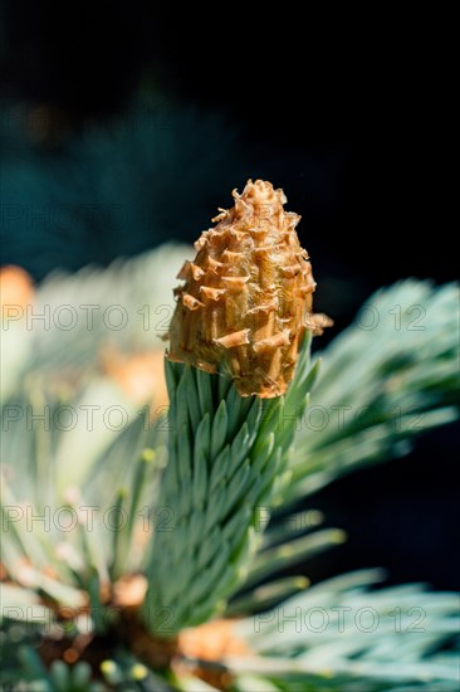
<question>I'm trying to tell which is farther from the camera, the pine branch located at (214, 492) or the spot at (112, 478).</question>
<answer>The spot at (112, 478) lies farther out.</answer>
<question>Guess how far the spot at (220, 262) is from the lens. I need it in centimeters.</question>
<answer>It's about 7 centimeters away.</answer>
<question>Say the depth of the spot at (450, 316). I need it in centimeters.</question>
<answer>It's roughly 9 centimeters from the lens.</answer>
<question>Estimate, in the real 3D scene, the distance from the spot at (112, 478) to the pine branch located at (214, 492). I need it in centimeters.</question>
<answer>Approximately 2 centimeters.</answer>
